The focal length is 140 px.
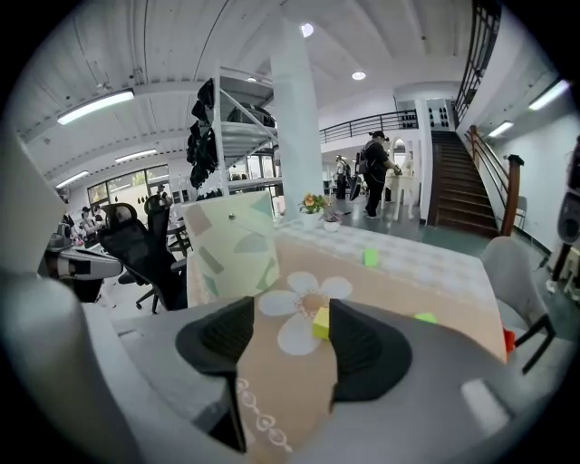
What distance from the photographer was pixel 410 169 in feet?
5.988

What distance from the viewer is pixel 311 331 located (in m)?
0.169

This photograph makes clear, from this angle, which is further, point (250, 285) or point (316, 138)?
point (316, 138)

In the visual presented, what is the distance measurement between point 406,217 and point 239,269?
3045 millimetres

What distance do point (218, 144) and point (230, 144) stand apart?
568mm

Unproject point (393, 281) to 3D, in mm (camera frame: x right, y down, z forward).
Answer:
(209, 99, 233)

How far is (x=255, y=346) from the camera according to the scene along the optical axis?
0.151 metres

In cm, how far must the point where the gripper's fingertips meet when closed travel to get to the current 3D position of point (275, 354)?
10.9

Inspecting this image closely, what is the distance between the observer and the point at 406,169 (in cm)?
187.5

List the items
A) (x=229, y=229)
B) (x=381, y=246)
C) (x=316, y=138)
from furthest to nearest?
(x=316, y=138) > (x=381, y=246) > (x=229, y=229)

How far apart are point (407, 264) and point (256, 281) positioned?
0.353 metres

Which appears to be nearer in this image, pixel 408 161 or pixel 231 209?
pixel 231 209

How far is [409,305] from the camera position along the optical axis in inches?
6.74

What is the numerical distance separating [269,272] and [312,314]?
0.367 feet

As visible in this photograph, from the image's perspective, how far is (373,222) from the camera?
213.8 cm

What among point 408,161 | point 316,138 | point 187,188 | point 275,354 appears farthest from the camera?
point 187,188

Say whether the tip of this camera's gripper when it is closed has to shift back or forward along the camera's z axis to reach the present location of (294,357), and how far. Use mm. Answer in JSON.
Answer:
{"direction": "forward", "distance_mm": 29}

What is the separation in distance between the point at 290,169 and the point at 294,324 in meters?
0.961

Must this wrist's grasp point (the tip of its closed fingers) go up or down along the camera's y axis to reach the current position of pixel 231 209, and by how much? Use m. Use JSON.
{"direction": "up", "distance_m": 0.087}

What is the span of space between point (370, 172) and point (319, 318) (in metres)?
2.265

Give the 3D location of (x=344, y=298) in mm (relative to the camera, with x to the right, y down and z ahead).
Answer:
(94, 116, 218)

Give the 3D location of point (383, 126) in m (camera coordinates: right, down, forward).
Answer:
(3.738, -4.313, 4.070)

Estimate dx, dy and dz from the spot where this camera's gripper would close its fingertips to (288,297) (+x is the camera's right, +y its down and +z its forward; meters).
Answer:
(0.002, 0.066, 0.130)

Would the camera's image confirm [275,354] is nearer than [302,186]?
Yes

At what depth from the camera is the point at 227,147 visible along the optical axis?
1.212m

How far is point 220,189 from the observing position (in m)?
0.845

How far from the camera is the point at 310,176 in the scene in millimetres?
937
